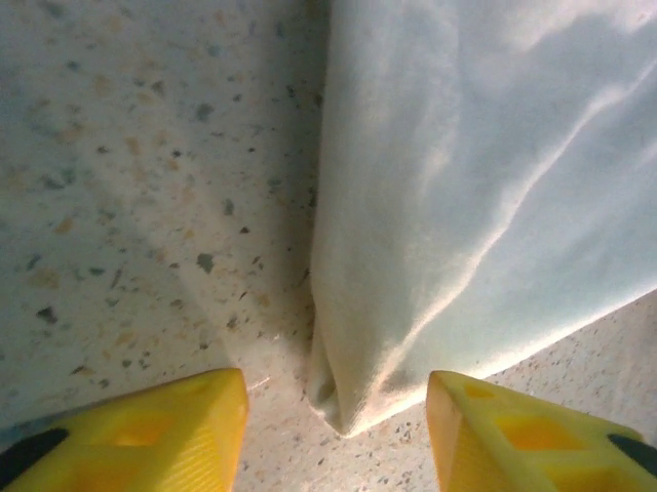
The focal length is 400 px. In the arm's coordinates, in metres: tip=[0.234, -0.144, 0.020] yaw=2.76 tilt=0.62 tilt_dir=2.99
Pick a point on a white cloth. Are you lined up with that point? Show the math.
White cloth: at (487, 207)
Going straight down, the gripper lands at: (321, 380)
Error right in the image ≈ 0.048 m
Error up in the image ≈ 0.038 m
Image right, in the arm's axes = (cos(yaw), sin(yaw)) = (cos(2.76), sin(2.76)) = (-0.928, 0.372)
Image up, in the arm's axes = (-sin(yaw), cos(yaw)) = (-0.372, -0.928)
Move = error right × image right + error up × image up = 0.048 × (-0.928, 0.372) + 0.038 × (-0.372, -0.928) = (-0.059, -0.017) m
Target = tip + move = (0.234, -0.144) + (-0.059, -0.017) = (0.175, -0.161) m
Length of the move = √((-0.059)² + (-0.017)²) = 0.061 m
Lined up (within 0.02 m)? 0.061 ≥ 0.02, so no
